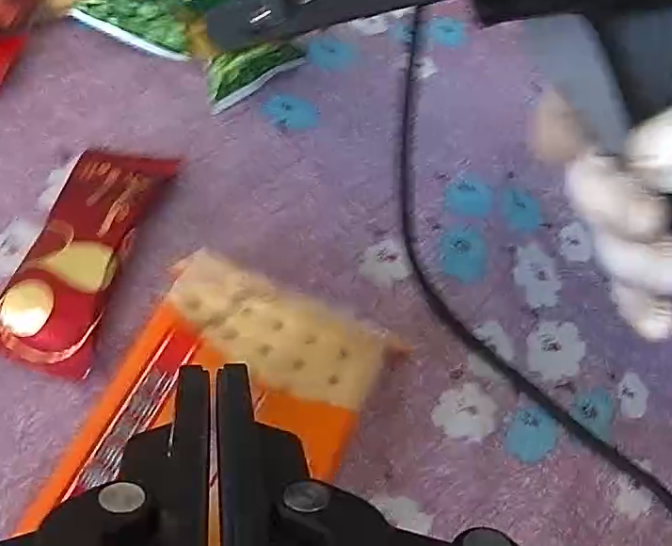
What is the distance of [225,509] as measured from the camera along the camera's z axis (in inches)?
3.08

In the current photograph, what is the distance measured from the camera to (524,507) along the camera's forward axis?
15.7 centimetres

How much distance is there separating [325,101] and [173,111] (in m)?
0.062

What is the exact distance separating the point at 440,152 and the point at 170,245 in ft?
0.378

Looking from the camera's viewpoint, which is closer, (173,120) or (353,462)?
(353,462)

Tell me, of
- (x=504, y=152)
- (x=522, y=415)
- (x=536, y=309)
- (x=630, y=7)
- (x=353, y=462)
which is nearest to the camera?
(x=630, y=7)

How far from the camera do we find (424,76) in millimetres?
255

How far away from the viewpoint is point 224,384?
0.107 metres

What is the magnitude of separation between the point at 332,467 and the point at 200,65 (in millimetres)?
168

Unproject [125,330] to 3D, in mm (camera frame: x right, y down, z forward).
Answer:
(-58, 17, 155)

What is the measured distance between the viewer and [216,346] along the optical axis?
14.5 cm

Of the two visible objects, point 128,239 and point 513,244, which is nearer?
point 128,239

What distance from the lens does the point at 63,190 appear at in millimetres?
167

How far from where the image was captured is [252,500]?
8.0 cm

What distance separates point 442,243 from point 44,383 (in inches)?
5.39

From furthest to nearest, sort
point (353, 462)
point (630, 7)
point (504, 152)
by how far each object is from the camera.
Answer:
1. point (504, 152)
2. point (353, 462)
3. point (630, 7)

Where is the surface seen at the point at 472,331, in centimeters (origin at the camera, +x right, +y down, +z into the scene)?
(4.5, 1.9, 18.5)

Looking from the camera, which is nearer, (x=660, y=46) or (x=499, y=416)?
(x=660, y=46)

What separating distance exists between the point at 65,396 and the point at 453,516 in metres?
0.111

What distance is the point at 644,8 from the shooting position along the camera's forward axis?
99mm

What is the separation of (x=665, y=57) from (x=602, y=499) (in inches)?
5.16

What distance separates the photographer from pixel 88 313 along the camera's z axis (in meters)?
0.145

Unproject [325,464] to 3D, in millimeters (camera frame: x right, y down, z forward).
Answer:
(-1, 46, 136)
